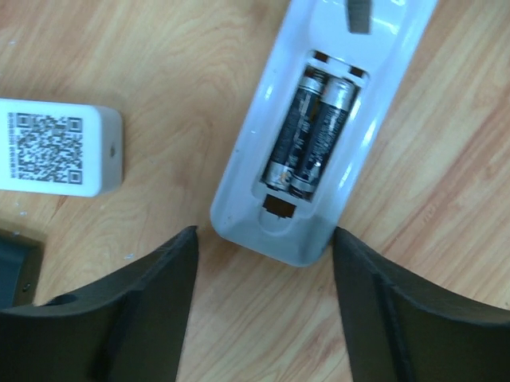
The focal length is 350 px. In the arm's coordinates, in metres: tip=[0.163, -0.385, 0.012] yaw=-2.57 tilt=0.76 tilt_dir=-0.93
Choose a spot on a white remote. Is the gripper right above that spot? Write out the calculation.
White remote: pixel (30, 146)
Where the gripper would land: (265, 234)
Error right in the picture ~ -0.088 m
Error up in the picture ~ 0.037 m
Picture right, in the arm's axes = (cos(yaw), sin(yaw)) = (cos(-2.57), sin(-2.57)) = (-0.841, -0.541)
Picture up, in the arm's axes = (-sin(yaw), cos(yaw)) = (0.541, -0.841)
Move = error right * picture right + error up * picture up = -0.088 * (-0.841, -0.541) + 0.037 * (0.541, -0.841) = (0.094, 0.016) m
New position = tip + move = (0.163, -0.385) + (0.094, 0.016) = (0.257, -0.369) m
Distance to move = sqrt(0.094**2 + 0.016**2) = 0.095 m
Lined up (within 0.02 m)? 0.095 >= 0.02, so no
